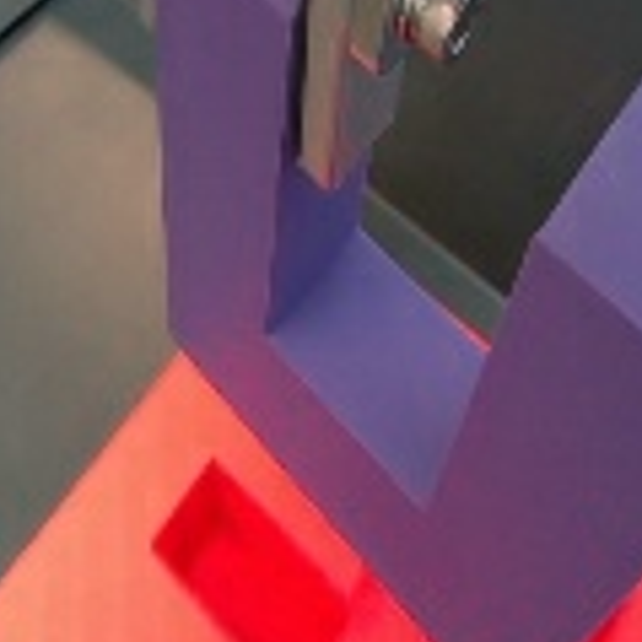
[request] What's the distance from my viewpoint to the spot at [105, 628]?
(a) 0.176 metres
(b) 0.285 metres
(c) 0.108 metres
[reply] (b)
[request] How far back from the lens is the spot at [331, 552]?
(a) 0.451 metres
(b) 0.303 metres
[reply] (b)
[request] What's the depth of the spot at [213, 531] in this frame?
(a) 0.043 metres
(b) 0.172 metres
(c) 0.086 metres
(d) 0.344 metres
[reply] (d)
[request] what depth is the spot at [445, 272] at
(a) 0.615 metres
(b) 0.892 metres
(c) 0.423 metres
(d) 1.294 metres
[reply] (c)
